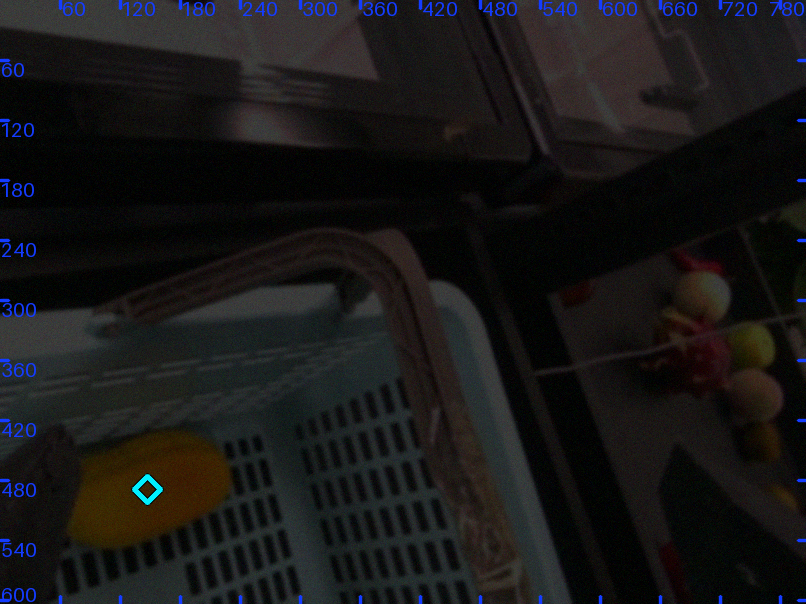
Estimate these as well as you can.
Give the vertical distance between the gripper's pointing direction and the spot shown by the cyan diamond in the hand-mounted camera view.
Down by 24.3cm
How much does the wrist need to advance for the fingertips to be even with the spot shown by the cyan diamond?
~25.2cm
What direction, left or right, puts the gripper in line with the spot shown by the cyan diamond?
Left
